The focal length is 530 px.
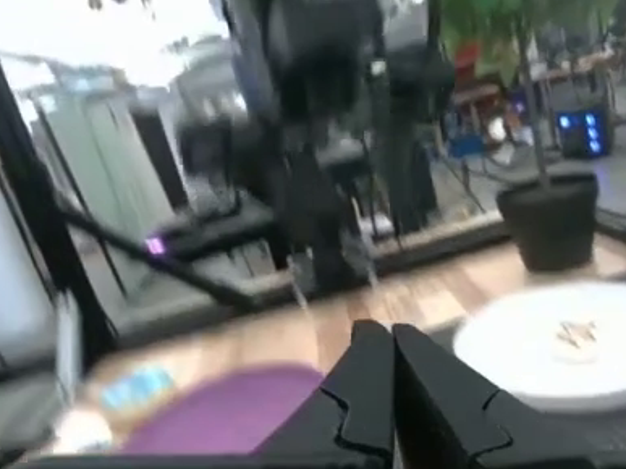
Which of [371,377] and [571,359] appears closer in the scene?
[371,377]

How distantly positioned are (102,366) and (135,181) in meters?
2.393

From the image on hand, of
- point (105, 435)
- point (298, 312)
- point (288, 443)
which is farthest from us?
point (298, 312)

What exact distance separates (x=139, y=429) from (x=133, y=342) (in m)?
0.320

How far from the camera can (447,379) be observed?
77mm

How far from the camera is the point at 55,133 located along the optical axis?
2712 millimetres

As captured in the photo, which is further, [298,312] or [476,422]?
[298,312]

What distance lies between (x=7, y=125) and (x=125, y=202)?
2342mm

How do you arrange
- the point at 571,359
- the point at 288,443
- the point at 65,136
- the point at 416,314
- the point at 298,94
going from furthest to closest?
the point at 65,136
the point at 416,314
the point at 571,359
the point at 298,94
the point at 288,443

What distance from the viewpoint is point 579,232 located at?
0.589 meters

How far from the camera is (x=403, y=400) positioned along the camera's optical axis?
8.6cm

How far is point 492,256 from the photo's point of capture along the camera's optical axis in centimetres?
72.0

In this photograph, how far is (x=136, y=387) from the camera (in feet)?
2.022

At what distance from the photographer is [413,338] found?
0.315 feet

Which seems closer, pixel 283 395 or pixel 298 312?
pixel 283 395

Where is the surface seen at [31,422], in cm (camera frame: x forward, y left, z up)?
(62.2, 32.9, -22.1)

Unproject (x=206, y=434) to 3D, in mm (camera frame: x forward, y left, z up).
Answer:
(483, 98, -184)

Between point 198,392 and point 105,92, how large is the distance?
3.313m

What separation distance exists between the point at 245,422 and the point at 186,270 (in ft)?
1.120

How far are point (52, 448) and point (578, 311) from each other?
0.547 meters

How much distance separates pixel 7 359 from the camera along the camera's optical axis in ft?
2.672

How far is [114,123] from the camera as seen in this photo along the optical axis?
9.525ft

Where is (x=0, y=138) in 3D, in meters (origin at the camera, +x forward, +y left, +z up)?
(0.707, 0.404, 0.124)
